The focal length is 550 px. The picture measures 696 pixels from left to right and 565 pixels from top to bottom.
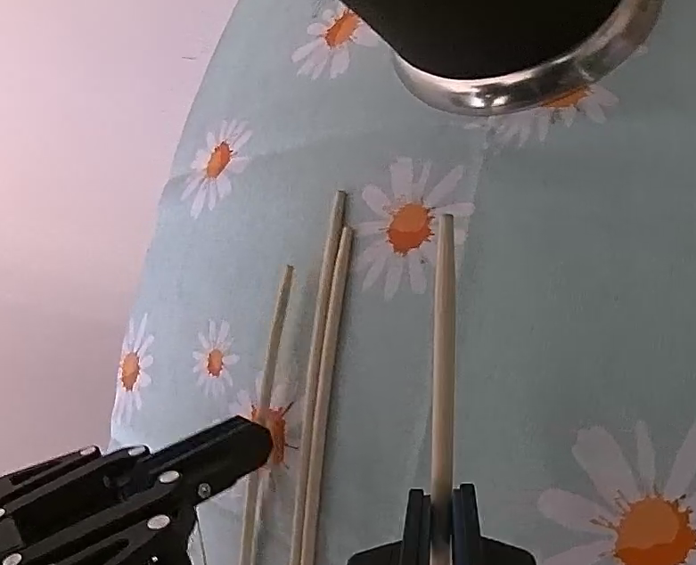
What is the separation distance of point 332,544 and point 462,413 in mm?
73

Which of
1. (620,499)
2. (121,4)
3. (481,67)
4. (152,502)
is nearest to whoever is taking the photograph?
(620,499)

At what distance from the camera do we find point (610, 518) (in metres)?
0.128

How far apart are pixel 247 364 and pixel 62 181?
1275mm

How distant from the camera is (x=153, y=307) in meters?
0.312

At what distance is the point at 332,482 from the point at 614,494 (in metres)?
0.103

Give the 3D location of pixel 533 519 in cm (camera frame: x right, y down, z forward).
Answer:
(5.3, 6.8, 14.2)

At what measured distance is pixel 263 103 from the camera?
29.2cm

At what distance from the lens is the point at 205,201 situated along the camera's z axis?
0.301 m

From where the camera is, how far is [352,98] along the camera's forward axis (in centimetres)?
24.3

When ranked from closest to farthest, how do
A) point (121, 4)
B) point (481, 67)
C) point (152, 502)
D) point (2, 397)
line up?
point (152, 502) → point (481, 67) → point (2, 397) → point (121, 4)

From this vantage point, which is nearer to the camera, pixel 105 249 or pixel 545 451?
pixel 545 451

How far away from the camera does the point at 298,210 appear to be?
0.245 meters

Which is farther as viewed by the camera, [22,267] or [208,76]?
[22,267]

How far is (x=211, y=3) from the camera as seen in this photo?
1485mm

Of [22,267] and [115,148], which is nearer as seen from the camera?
[22,267]

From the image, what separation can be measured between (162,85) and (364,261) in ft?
4.759

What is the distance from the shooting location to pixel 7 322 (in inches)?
46.54

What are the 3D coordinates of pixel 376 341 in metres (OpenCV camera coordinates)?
(0.010, 0.021, 0.197)

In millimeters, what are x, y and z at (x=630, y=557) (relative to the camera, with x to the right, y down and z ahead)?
(76, 73, 120)

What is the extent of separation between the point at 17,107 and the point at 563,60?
4.522 ft

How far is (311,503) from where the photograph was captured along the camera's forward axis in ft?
0.635

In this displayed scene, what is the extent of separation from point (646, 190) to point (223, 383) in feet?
0.642
